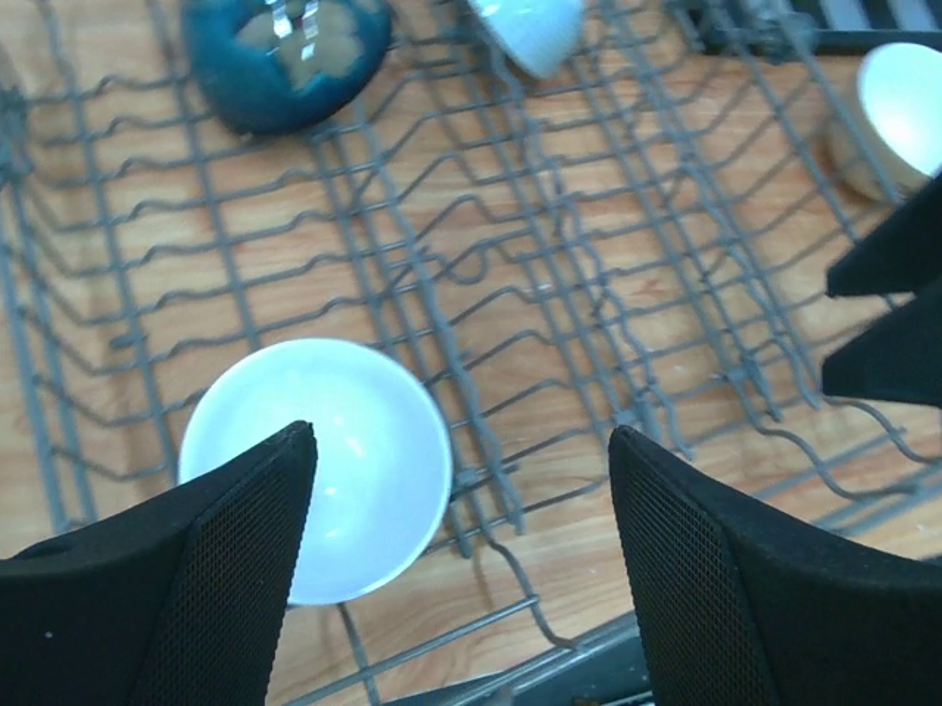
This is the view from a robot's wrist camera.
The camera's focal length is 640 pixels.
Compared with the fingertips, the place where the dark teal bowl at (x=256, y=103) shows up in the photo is higher.
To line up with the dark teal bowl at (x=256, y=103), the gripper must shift left.
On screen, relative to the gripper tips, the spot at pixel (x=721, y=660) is lower.
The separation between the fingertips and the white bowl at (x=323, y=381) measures 0.17 m.
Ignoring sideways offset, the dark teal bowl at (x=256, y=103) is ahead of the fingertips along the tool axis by 0.23 m.
